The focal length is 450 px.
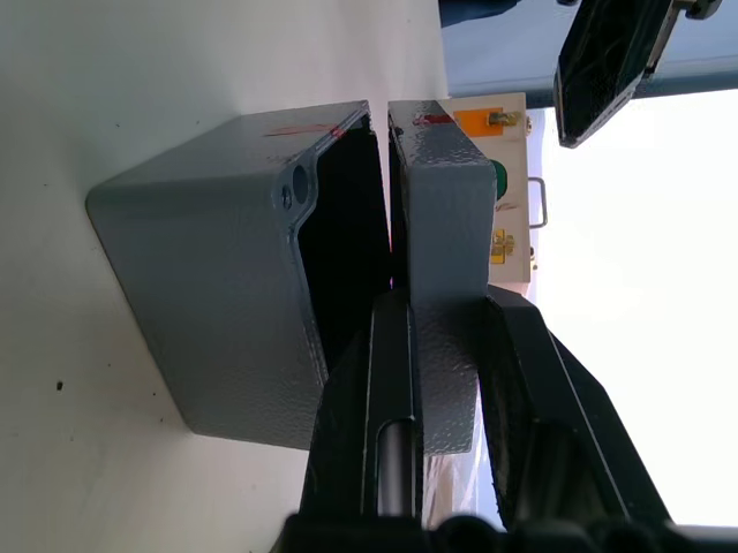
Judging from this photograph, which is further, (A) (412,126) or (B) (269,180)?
(A) (412,126)

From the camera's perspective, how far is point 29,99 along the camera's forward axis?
7.8cm

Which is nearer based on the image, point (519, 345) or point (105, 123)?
point (519, 345)

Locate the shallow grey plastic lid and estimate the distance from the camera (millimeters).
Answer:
[443, 218], 81 millimeters

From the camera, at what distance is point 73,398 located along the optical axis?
0.282 ft

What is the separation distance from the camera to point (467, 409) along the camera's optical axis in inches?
3.99

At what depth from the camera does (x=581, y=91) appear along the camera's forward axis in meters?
0.16

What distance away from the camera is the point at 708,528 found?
0.164 ft

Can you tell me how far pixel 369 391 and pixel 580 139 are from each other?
0.468 feet

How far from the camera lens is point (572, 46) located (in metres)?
0.16

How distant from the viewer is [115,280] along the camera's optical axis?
0.317 feet

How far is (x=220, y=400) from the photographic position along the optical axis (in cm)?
10.6

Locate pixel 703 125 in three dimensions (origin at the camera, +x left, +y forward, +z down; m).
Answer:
(-0.639, 0.851, -0.286)

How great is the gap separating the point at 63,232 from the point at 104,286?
14 mm

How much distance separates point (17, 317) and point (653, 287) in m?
0.97

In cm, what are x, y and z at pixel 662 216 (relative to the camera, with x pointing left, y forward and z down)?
(-55.6, 84.9, -11.1)

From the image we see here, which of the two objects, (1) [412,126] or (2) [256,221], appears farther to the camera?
(1) [412,126]
